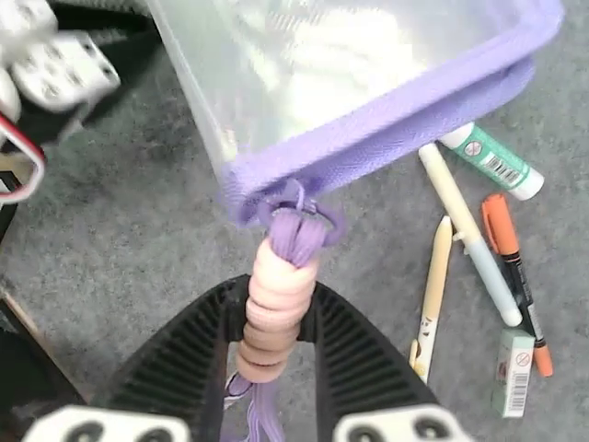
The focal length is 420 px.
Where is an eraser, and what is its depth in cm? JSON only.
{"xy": [516, 350], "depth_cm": 28.8}
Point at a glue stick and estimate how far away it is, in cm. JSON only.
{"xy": [469, 142], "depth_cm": 25.8}
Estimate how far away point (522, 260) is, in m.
0.30
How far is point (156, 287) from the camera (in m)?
0.27
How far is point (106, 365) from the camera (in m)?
0.27
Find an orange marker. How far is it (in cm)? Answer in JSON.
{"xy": [495, 212], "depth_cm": 27.7}
